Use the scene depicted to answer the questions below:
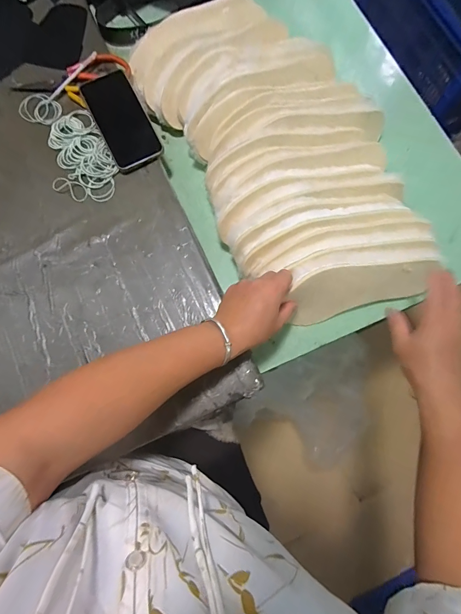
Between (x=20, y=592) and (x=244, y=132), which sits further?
(x=244, y=132)

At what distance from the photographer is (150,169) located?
0.493m

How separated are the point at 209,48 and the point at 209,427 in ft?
1.945

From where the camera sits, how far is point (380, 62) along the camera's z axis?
0.615 m

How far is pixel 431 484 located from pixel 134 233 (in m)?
0.478

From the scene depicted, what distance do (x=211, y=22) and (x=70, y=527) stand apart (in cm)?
71.4

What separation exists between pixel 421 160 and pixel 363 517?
1.037 m

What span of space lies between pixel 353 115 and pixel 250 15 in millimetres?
267

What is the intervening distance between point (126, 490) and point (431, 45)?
5.624ft

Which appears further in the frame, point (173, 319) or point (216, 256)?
point (216, 256)

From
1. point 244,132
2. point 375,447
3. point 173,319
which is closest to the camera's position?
point 173,319

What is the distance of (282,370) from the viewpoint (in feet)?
3.144

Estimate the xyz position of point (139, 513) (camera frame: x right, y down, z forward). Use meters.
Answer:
(-0.068, 0.156, 0.244)

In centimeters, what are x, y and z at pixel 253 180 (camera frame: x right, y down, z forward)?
(3.3, -18.1, 46.1)

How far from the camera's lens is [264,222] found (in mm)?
439

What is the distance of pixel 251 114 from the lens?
48.8 cm

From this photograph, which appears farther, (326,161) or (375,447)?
(375,447)

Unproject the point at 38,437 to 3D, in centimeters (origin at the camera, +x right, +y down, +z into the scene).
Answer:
(-14.8, 10.1, 25.0)

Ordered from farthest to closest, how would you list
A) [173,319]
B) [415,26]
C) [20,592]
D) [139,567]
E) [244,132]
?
[415,26] > [244,132] > [173,319] > [139,567] > [20,592]

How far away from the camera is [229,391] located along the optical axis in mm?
413

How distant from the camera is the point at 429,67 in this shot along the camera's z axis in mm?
1251

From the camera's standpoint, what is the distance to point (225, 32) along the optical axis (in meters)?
0.533

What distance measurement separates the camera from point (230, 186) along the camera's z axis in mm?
466
